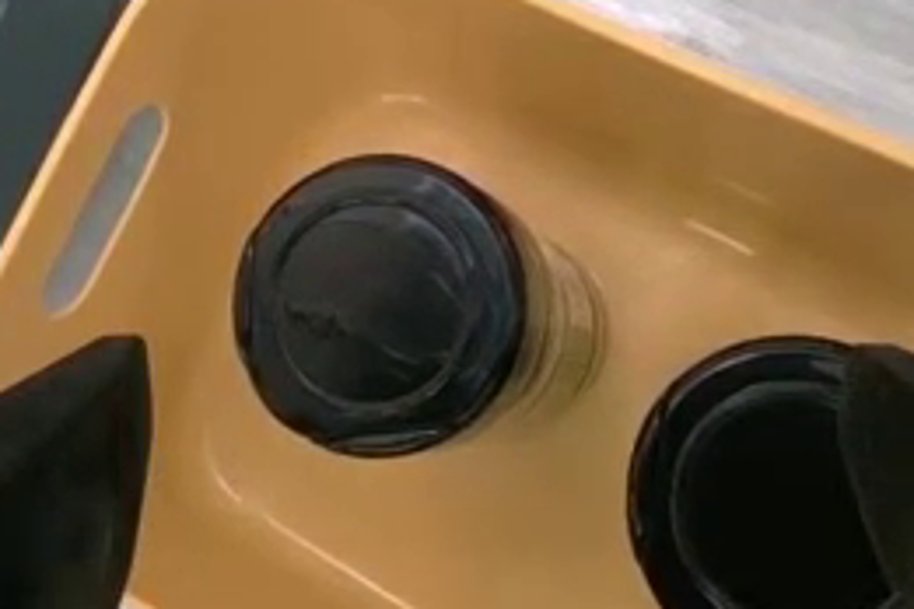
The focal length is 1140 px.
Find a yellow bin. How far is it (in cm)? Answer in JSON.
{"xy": [418, 593], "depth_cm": 25.3}
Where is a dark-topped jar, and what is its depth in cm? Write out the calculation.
Pixel: (418, 313)
Endpoints: (359, 160), (459, 436)
Span in the image = √((459 - 359)² + (436 - 160)²) = 294 px
True span ≈ 4.1 cm
Depth = focal length × true span / span in the image = 1140 × 4.1 / 294 = 15.9 cm
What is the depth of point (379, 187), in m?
0.164
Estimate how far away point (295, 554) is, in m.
0.260
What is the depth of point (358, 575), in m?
0.257
